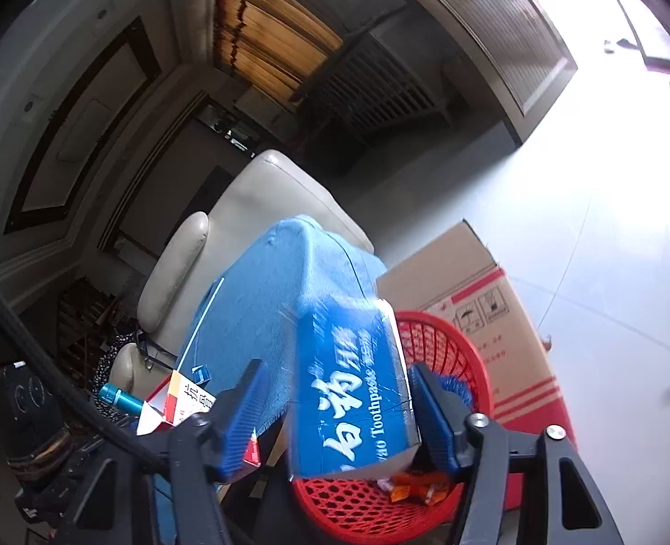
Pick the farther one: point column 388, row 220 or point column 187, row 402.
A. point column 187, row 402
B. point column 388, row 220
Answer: B.
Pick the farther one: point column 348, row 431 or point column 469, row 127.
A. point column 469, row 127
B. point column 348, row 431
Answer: A.
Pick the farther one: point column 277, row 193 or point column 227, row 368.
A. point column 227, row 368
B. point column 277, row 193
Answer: B.
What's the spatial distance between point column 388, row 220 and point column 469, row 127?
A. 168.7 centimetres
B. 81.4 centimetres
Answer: B.
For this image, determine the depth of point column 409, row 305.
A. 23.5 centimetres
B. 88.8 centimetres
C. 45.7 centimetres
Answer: C.
